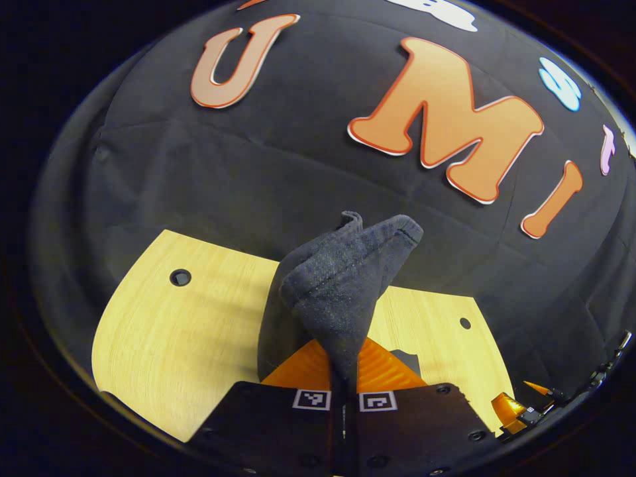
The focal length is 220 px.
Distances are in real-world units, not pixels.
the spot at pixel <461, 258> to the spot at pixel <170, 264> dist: 77.8 centimeters
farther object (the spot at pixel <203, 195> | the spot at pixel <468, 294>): the spot at pixel <468, 294>
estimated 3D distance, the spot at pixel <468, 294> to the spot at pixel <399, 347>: 39.0 centimeters
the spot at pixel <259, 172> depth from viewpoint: 41.1 centimeters
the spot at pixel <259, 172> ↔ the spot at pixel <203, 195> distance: 17.3 centimeters
